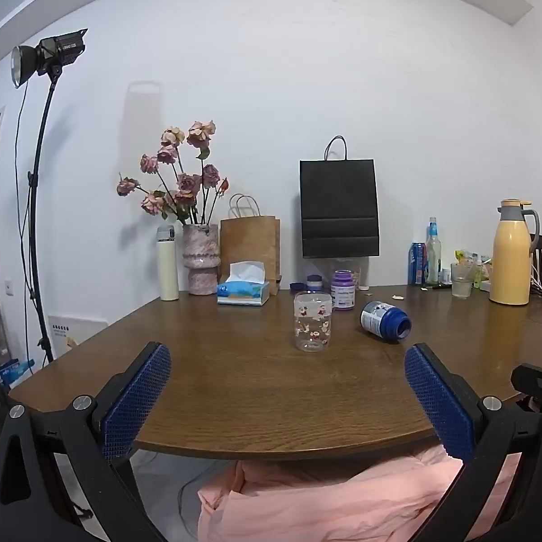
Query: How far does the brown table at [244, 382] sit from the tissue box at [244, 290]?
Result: 42.0 cm
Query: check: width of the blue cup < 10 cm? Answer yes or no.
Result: yes
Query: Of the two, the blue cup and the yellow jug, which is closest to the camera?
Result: the blue cup
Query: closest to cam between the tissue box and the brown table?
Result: the brown table
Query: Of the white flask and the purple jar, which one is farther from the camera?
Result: the white flask
